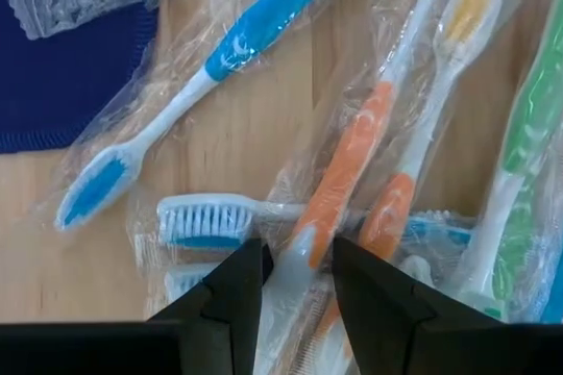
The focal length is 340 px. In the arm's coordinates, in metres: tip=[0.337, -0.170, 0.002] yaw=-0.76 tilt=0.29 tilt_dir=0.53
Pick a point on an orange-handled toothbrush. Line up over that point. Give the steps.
Orange-handled toothbrush: at (343, 177)
Spot straight below the gripper: (293, 249)
Gap right in the picture ≈ 0.014 m
Gap up in the picture ≈ 0.023 m
Picture right, in the arm's axes = (cos(yaw), sin(yaw)) = (cos(-0.76), sin(-0.76)) = (0.725, -0.689)
Picture up, in the arm's axes = (-sin(yaw), cos(yaw)) = (0.689, 0.725)
Move = gap right × picture right + gap up × picture up = 0.014 × (0.725, -0.689) + 0.023 × (0.689, 0.725) = (0.026, 0.007) m
New position = tip + move = (0.337, -0.170) + (0.026, 0.007) = (0.363, -0.163) m
Distance to move = √(0.026² + 0.007²) = 0.027 m
Lined up to begin with (within 0.02 m)? 0.027 ≥ 0.02, so no
